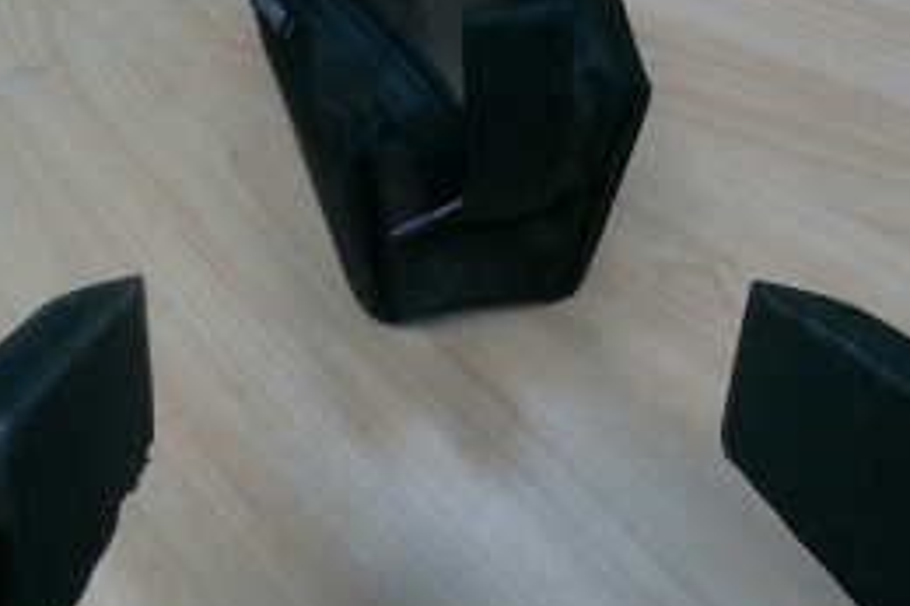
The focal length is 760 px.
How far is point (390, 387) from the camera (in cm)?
17.9
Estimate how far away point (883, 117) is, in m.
0.229
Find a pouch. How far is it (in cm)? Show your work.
Pixel: (446, 96)
Endpoints: (290, 119), (624, 14)
Size in pixels = √((624 - 290)² + (119 - 14)²) = 350 px
Real size ≈ 7.3 cm
Distance from the camera = focal length × real size / size in pixels = 760 × 7.3 / 350 = 15.9 cm
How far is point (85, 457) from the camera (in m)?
0.079
